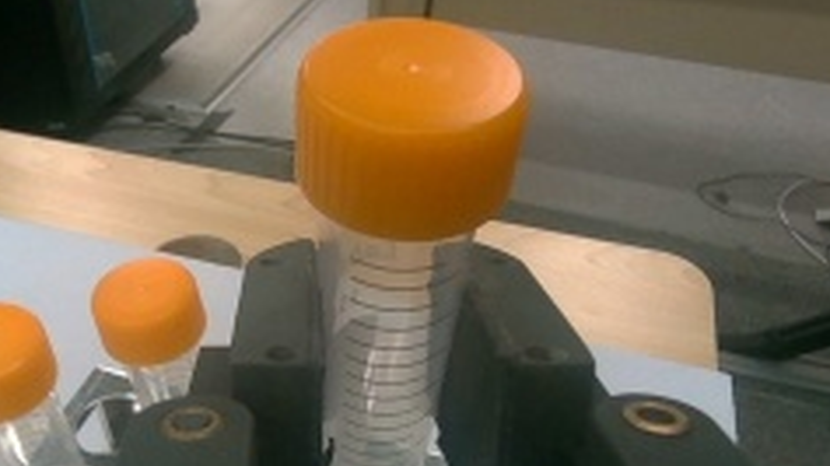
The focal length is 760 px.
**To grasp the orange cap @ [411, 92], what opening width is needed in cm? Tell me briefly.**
1.9 cm or so.

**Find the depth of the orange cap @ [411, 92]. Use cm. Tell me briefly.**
Roughly 6.2 cm from the viewpoint.

